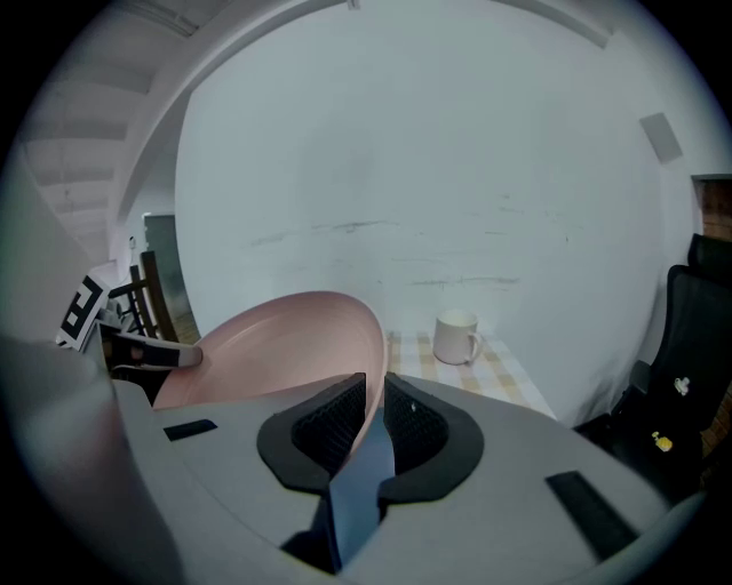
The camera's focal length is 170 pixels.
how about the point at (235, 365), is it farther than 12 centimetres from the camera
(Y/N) Y
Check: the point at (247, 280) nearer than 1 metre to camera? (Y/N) Y
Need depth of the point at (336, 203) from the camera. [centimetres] Roughly 40.6 centimetres
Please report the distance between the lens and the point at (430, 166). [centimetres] Roughly 33.8 centimetres
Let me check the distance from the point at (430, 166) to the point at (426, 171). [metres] Roughly 0.018 metres
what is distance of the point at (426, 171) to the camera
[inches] Roughly 13.6 inches
